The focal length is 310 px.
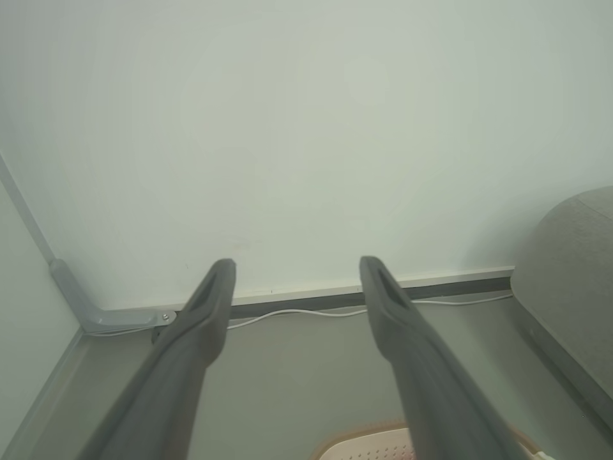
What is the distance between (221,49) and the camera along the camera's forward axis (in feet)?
1.675

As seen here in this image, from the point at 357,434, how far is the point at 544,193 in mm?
670

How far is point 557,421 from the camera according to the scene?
53.0 centimetres

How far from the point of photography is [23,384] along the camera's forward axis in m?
0.527

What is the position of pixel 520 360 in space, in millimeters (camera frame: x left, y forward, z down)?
(-462, 650, 280)

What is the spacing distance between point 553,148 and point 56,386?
115.5 centimetres

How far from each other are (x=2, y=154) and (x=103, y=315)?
0.386 m

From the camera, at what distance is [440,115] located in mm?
597

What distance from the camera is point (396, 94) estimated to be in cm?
57.1

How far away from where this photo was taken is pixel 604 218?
485 millimetres

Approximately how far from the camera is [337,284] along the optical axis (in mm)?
791

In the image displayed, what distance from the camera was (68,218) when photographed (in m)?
0.625

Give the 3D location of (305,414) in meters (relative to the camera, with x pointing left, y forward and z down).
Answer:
(0.001, 0.573, 0.350)

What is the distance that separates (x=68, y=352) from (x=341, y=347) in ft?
1.979

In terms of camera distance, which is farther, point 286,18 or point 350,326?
point 350,326

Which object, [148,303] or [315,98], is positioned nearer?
[315,98]

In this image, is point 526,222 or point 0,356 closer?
point 0,356

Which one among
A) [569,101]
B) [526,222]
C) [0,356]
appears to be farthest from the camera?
[526,222]

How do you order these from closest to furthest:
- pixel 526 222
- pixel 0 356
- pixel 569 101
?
1. pixel 0 356
2. pixel 569 101
3. pixel 526 222

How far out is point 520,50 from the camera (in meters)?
0.549

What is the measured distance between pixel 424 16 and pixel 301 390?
71.0 centimetres

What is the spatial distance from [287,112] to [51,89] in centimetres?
39.6

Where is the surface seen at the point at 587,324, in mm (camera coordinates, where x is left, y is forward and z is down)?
(-452, 483, 151)
